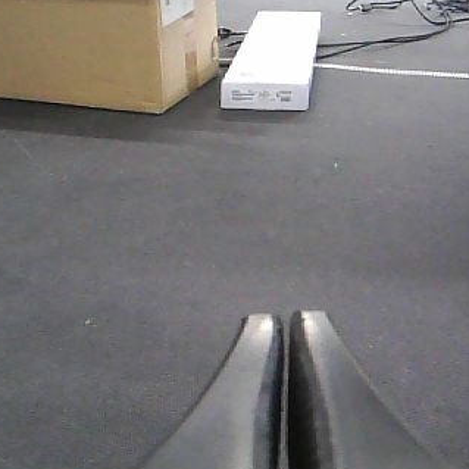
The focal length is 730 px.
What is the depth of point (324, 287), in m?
0.679
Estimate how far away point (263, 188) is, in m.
0.882
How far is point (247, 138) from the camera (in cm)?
103.9
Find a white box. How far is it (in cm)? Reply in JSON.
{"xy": [266, 77], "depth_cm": 116.0}
